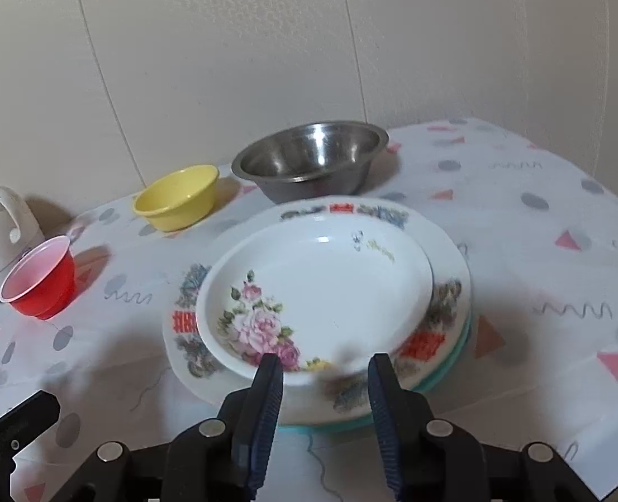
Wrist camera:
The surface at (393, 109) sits 0.55 meters from the camera.
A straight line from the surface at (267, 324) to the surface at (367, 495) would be 0.13 meters long.
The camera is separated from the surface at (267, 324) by 0.22 meters.
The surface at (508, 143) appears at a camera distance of 0.40 meters.
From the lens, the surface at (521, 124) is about 0.62 meters away.
